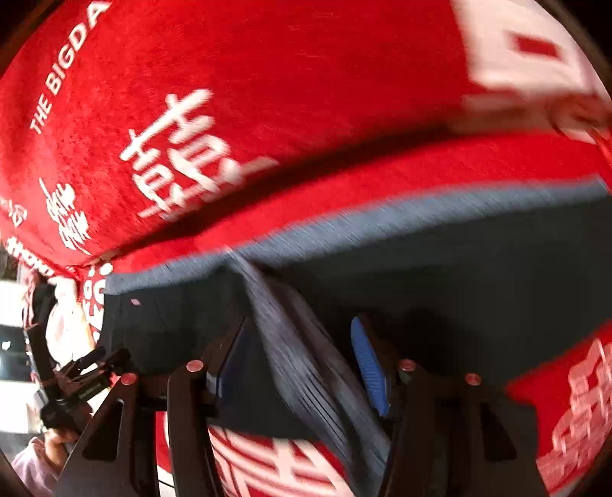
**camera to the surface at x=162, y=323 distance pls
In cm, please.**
Maybe 28.8 cm.

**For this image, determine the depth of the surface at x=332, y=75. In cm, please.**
About 15.1 cm from the camera.

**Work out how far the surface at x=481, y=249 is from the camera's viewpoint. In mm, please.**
It's roughly 142 mm from the lens.

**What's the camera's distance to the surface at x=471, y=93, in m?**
About 0.140 m.

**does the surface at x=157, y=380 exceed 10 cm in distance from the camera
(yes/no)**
No

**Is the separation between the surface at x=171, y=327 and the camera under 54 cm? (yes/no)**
Yes

